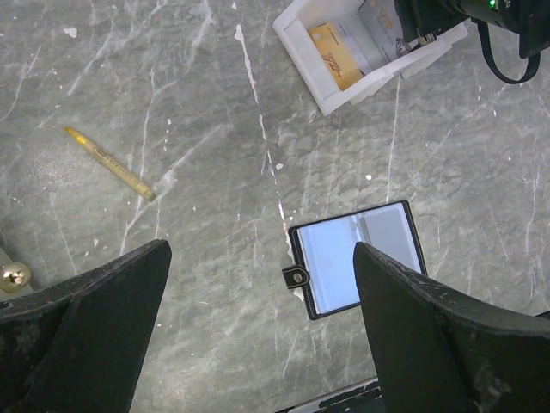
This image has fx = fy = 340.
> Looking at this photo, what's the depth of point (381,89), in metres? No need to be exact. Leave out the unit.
0.43
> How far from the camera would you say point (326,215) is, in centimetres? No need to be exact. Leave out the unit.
39
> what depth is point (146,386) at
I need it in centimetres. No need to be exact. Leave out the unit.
32
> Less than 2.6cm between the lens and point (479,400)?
No
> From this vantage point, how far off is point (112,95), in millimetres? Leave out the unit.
351
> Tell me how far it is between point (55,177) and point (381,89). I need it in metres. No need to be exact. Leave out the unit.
0.39
